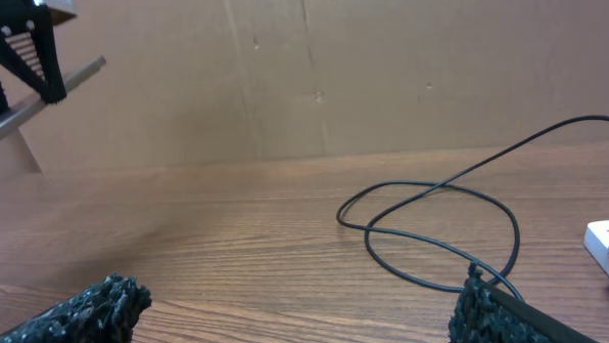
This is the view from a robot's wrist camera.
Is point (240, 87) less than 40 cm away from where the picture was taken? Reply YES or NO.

NO

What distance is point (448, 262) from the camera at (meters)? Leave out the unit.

0.346

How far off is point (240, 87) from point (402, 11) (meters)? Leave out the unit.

0.316

